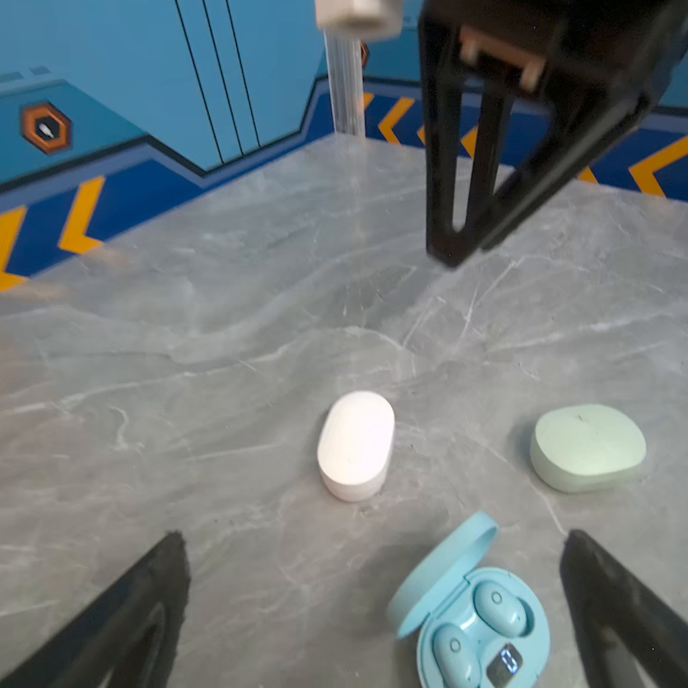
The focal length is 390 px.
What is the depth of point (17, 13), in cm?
36.1
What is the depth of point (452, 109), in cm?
13.7
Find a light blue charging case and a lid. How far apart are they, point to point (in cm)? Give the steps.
Light blue charging case: pixel (431, 601), depth ~ 16.4 cm
Lid: pixel (450, 562), depth ~ 15.7 cm
Gap across the image ~ 2.0 cm
Depth gap = 16.4 - 15.7 = 0.7 cm
Distance = sqrt(gap across the image**2 + depth gap**2) = sqrt(2.0**2 + 0.7**2) = 2.1 cm
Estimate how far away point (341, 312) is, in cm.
34.4
